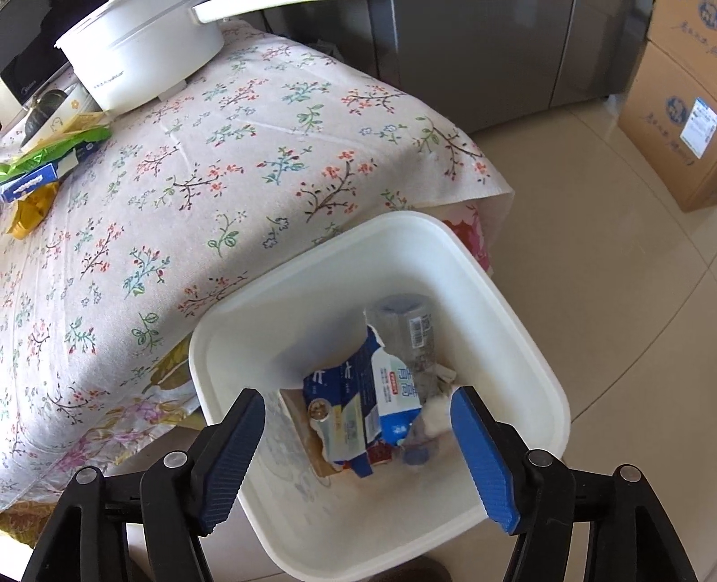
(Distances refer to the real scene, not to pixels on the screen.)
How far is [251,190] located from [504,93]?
56.0cm

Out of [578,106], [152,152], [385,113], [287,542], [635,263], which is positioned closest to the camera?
[287,542]

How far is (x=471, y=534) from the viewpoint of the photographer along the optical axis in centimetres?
35.3

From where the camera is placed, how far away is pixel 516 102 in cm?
52.0

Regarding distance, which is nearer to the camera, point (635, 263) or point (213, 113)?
point (213, 113)

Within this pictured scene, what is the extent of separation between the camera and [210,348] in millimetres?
235

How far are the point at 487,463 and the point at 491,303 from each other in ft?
0.497

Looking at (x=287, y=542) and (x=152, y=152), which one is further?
(x=152, y=152)

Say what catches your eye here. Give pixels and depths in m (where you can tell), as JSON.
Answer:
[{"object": "clear bottle", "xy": [410, 331]}, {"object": "white bin", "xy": [493, 325], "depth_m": 0.222}, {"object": "blue carton", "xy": [358, 399], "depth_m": 0.352}]

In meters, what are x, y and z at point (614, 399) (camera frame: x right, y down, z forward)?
(0.410, 0.158, 0.378)

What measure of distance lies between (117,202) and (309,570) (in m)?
0.351

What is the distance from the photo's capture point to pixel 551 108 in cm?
62.5

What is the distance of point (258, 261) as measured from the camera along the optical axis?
21.2 centimetres

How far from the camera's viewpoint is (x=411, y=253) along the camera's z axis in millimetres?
270

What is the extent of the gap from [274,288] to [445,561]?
0.444 m

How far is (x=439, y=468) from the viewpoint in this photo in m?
0.374

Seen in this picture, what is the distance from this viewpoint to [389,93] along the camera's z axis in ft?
0.788

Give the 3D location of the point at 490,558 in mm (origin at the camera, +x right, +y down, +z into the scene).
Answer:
(194, 381, 332)
